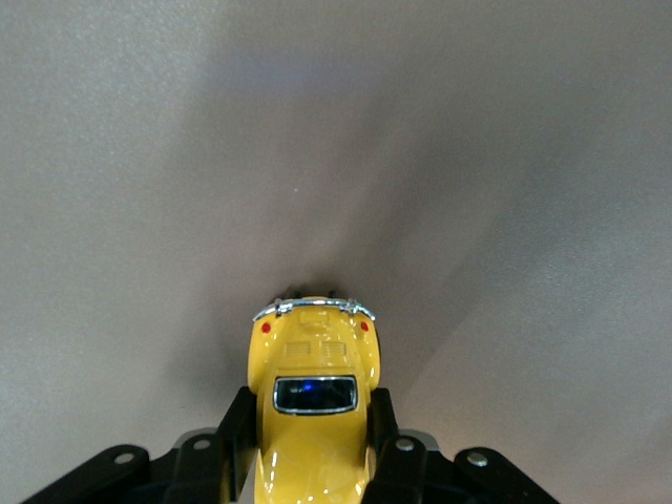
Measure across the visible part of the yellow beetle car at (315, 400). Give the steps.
Real size ≈ 3.6 cm
Edges: (256, 400), (370, 400)
Size in the image = 370 − 256 = 114 px
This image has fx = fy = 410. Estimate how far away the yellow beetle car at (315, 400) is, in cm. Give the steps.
Distance = focal length × real size ÷ size in the image = 410 × 3.6 ÷ 114 = 12.9 cm
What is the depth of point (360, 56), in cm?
11.6
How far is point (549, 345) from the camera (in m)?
0.172
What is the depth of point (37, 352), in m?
0.144
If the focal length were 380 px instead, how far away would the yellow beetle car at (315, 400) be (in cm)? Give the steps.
Distance = focal length × real size ÷ size in the image = 380 × 3.6 ÷ 114 = 12.0 cm
